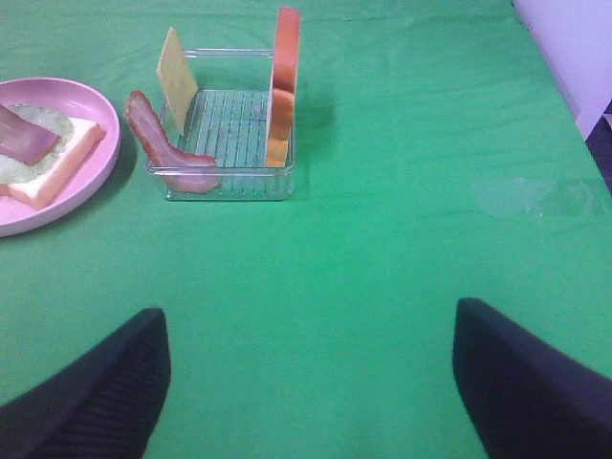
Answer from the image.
[request] To slide the bacon strip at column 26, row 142 to the horizontal centre of the photo, which way should it move, left or right?
[reply] Right.
[request] When the bacon strip is dragged toward the photo's centre, which side of it trails, left or right?
[reply] Left.
